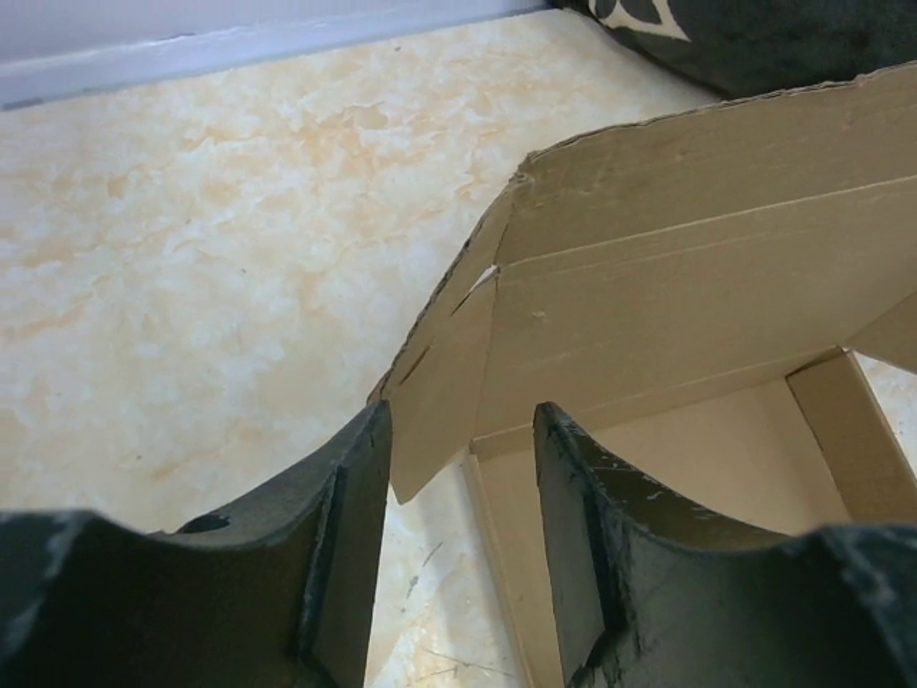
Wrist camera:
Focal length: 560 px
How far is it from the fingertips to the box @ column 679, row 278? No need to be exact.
11 centimeters.

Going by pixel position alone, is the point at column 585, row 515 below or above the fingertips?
Below.

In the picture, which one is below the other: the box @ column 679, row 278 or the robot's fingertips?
The robot's fingertips.

